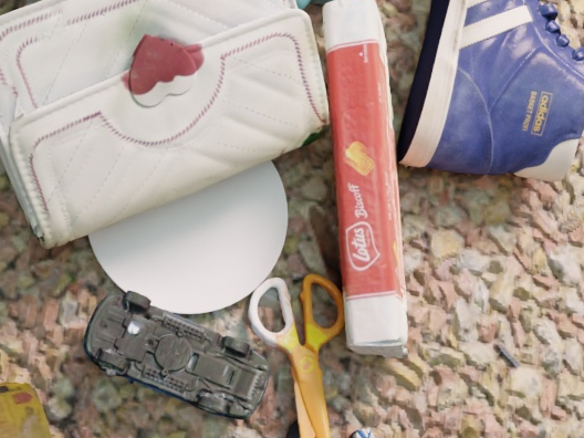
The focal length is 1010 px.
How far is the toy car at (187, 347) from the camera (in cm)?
64.8
